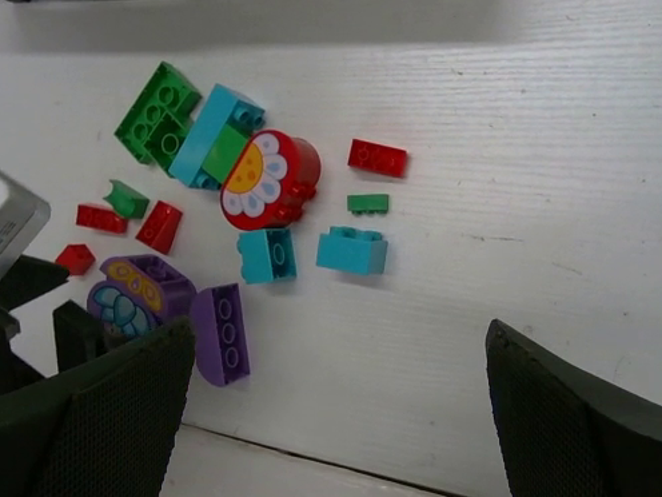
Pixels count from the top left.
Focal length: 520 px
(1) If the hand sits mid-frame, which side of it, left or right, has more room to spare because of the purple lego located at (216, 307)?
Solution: Right
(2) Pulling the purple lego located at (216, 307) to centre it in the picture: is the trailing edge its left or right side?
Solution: Left
